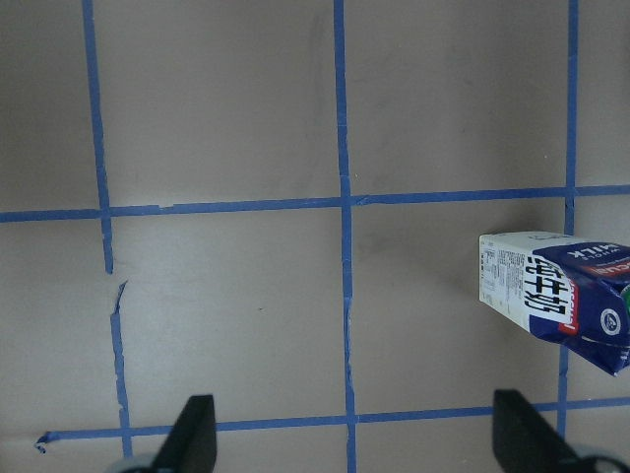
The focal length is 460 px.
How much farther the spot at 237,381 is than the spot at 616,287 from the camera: 19.0 cm.
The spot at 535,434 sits 11.7 cm from the camera.
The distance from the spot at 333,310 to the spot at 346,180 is 13.8 cm.
